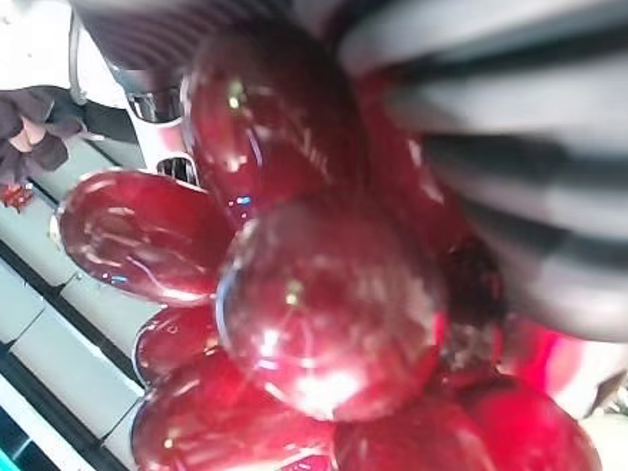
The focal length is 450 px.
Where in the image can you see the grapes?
[328, 304]

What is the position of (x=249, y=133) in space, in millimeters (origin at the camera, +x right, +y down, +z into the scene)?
(-9, -14, 68)

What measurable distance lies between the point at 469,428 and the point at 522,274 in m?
0.026

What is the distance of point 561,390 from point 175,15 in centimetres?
9.1

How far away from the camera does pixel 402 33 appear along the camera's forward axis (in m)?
0.057

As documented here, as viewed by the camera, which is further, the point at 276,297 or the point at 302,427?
the point at 302,427

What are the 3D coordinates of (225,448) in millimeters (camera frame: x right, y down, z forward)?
(-16, 39, 76)

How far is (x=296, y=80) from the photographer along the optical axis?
68 millimetres

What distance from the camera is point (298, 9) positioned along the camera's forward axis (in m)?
0.066

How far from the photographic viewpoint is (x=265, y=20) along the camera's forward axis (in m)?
0.071

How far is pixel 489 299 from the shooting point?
0.229 feet

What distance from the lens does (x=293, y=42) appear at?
6.9 centimetres

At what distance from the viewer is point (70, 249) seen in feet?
0.289

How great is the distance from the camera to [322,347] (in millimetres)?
53

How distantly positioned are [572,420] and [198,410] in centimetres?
6.5

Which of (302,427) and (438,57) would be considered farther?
(302,427)

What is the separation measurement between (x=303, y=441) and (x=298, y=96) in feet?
0.197
